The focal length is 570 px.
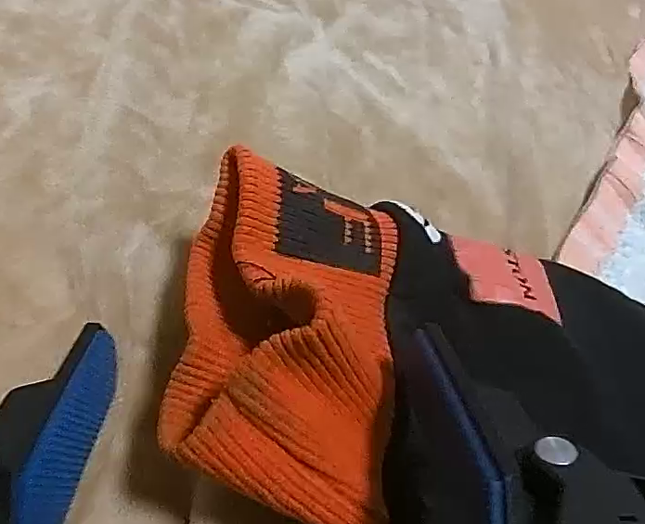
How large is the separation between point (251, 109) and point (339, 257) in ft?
0.238

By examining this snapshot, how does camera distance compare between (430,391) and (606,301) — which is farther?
(606,301)

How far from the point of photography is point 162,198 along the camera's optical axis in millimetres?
148

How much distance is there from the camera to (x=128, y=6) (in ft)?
0.591

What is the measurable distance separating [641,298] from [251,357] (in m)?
0.201

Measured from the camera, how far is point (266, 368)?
9.8cm

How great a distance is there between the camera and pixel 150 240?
14.0 centimetres

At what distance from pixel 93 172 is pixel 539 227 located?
0.546 ft

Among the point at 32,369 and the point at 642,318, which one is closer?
the point at 32,369

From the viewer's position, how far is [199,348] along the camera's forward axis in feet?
0.353

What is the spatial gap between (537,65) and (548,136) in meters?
0.067

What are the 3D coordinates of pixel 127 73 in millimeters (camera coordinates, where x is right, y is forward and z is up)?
(-60, 164, 58)

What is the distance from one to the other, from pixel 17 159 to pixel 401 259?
4.12 inches

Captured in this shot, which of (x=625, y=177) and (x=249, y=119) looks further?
(x=625, y=177)

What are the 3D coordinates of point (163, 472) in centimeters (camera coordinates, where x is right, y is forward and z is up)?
(-3.3, 11.3, -4.6)

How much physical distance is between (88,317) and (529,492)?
0.098m

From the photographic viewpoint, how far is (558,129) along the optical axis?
26.4 centimetres

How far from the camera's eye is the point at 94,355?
103 mm

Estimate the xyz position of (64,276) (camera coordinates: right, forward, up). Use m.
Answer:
(-0.060, 0.125, -0.004)

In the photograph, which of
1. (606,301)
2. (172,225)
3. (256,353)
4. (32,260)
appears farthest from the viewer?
(606,301)

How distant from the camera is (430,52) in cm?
25.3

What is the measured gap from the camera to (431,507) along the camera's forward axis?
4.16 inches

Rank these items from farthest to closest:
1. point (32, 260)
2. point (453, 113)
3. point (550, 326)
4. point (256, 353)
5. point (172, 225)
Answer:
point (453, 113) → point (550, 326) → point (172, 225) → point (32, 260) → point (256, 353)
